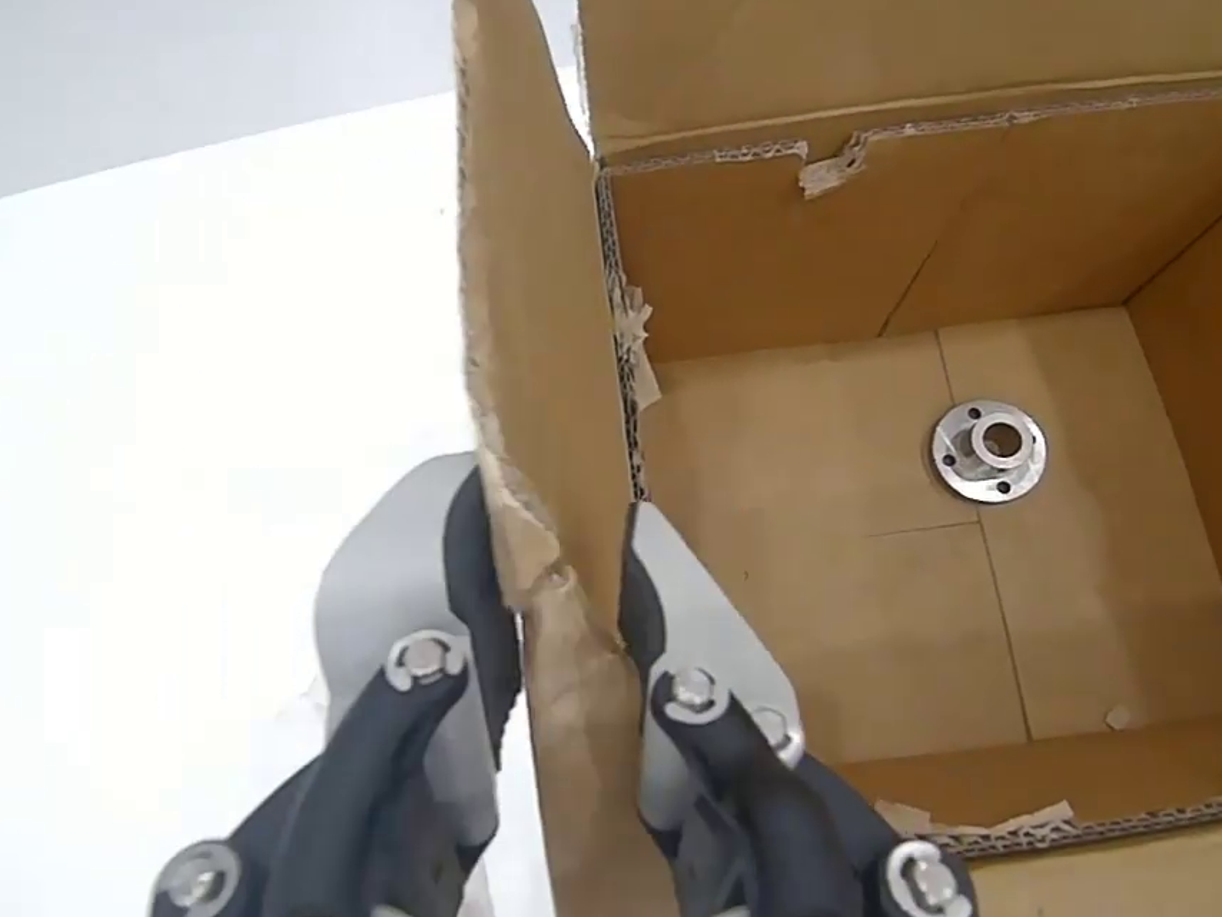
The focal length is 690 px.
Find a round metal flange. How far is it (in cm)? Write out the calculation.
Position in the image: (983, 449)
Opposite edges: (929, 453), (1048, 453)
Apparent size = 1048 - 929 = 119 px
Real size ≈ 5.8 cm
Distance = focal length · real size / apparent size = 690 · 5.8 / 119 = 33.6 cm
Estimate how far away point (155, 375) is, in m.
0.404
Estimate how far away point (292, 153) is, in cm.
43.8
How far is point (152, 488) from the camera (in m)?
0.387
